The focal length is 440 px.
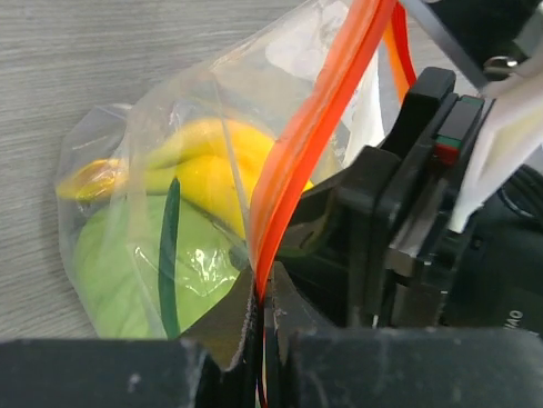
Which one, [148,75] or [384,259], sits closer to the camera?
[384,259]

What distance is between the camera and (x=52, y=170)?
27.0cm

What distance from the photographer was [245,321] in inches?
3.54

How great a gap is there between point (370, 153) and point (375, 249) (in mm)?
27

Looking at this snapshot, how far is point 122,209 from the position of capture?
26.7cm

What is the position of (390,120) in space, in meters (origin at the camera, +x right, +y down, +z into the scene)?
(0.121, -0.085, 0.445)

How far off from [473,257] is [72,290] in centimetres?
23.3

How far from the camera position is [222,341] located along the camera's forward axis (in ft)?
0.261

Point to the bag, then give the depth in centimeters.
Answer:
(147, 130), 29.1 centimeters

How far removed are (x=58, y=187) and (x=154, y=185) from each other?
6.0cm

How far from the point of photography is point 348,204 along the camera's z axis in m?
0.114

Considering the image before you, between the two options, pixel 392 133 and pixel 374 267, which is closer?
pixel 374 267

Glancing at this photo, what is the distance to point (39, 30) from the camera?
0.275m

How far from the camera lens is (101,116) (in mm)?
289

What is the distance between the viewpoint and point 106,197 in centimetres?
26.8

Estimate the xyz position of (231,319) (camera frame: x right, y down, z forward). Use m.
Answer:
(-0.008, 0.024, 0.092)

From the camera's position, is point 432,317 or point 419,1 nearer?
point 419,1

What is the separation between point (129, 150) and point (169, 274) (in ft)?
0.284
